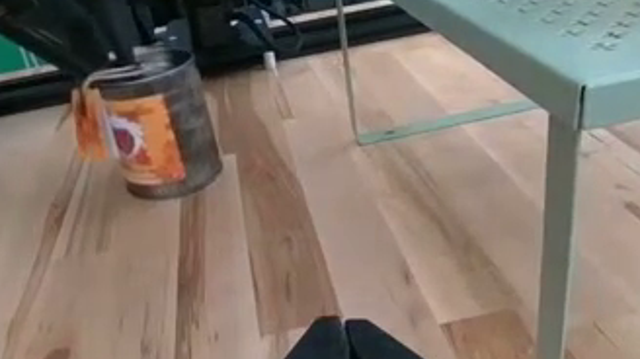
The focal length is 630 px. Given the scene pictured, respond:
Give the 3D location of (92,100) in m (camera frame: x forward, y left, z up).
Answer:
(0.464, 0.167, 0.057)

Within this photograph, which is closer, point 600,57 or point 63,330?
point 600,57

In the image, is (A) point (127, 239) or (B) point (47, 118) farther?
(B) point (47, 118)

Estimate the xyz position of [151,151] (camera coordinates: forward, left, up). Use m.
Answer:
(0.456, 0.122, 0.020)

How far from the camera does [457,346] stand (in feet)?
0.973

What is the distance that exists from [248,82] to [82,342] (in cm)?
39.2

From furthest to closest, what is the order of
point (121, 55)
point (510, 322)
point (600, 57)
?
point (121, 55)
point (510, 322)
point (600, 57)

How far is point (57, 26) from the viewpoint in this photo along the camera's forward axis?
45.7 cm

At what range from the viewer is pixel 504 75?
197mm

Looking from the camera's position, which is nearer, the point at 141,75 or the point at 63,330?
the point at 63,330

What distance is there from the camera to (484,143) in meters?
0.479

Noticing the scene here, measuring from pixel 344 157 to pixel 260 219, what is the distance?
0.099m

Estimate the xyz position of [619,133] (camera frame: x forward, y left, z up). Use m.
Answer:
(0.464, -0.213, 0.032)

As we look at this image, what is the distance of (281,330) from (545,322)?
15.3 cm

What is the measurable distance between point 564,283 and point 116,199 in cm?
37.0

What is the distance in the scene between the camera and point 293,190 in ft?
1.488

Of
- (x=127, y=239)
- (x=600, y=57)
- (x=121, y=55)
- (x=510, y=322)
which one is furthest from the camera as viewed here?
(x=121, y=55)

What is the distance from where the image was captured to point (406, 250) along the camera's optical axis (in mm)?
372

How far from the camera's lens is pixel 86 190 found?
19.69 inches

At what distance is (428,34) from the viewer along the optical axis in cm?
73.5

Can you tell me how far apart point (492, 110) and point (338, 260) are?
0.751 feet

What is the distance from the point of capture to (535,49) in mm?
184

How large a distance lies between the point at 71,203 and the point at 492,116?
33.8cm
